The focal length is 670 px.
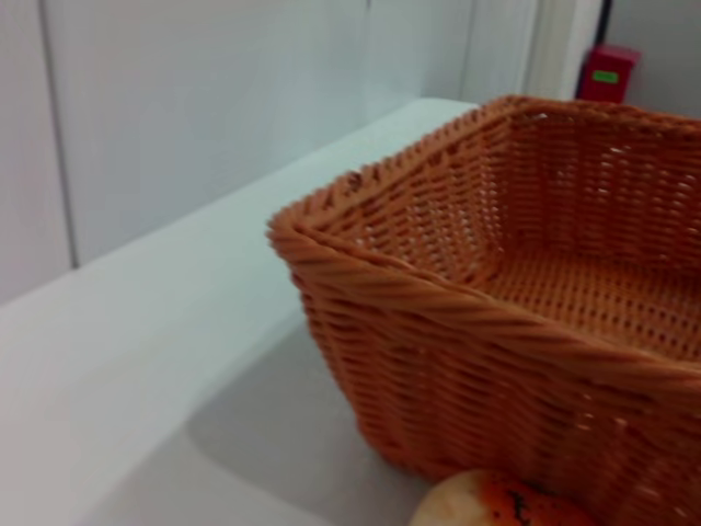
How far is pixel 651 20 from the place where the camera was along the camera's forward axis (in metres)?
1.974

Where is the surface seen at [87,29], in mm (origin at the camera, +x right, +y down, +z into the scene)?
(-185, -171, 487)

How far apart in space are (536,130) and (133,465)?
1.312 ft

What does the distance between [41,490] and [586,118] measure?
1.515ft

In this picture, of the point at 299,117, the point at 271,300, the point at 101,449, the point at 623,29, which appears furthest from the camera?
the point at 623,29

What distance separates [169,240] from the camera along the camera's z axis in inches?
23.81

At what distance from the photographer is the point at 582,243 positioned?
0.567 m

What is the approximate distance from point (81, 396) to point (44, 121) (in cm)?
20.1

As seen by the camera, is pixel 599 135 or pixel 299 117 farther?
pixel 299 117

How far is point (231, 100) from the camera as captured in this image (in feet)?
2.113

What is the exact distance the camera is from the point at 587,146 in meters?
0.542

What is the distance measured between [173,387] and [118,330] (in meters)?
0.080

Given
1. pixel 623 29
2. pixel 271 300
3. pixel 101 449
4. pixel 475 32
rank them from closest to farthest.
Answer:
pixel 101 449 < pixel 271 300 < pixel 475 32 < pixel 623 29

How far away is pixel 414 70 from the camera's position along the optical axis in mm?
965

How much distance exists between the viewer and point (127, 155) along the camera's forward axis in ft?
1.811

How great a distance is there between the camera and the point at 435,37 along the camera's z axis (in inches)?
39.17

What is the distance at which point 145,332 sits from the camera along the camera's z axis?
0.472 meters

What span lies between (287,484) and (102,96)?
33.1 centimetres

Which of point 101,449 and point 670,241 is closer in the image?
point 101,449

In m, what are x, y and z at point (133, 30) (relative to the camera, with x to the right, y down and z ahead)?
(-0.163, -0.183, 0.523)

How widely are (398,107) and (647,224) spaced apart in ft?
1.588

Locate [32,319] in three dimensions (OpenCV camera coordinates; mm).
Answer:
(-221, 38, 479)

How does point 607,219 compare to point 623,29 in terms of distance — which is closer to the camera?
point 607,219
